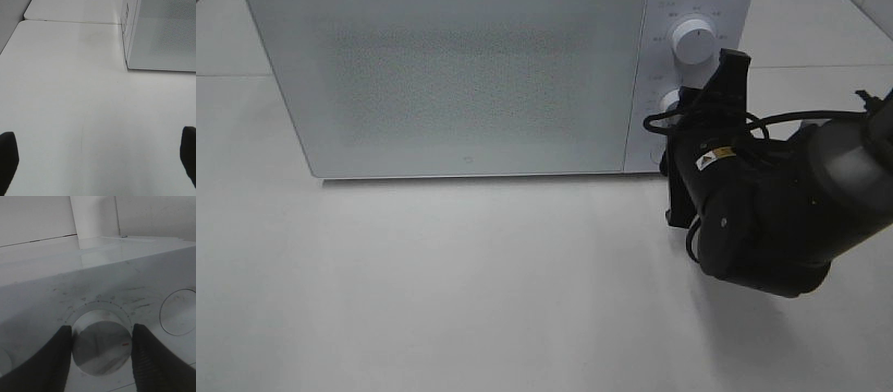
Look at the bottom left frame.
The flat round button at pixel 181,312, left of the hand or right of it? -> Right
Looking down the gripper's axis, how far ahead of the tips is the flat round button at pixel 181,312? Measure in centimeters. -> 3.0 centimeters
